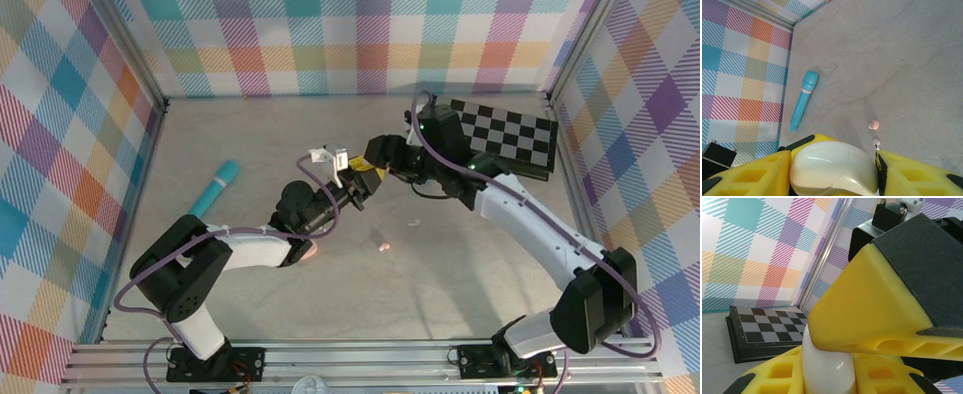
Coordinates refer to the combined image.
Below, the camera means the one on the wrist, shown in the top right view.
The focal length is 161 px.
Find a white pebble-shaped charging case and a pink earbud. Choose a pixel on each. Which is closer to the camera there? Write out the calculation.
White pebble-shaped charging case: pixel (832, 165), depth ≈ 8.2 cm
Pink earbud: pixel (874, 124), depth ≈ 34.5 cm
Comparison: 8.2 < 34.5
Answer: white pebble-shaped charging case
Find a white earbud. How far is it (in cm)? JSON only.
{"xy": [876, 143], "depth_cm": 34.0}
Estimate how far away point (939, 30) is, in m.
0.286
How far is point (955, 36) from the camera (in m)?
0.268
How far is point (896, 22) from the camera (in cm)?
35.2
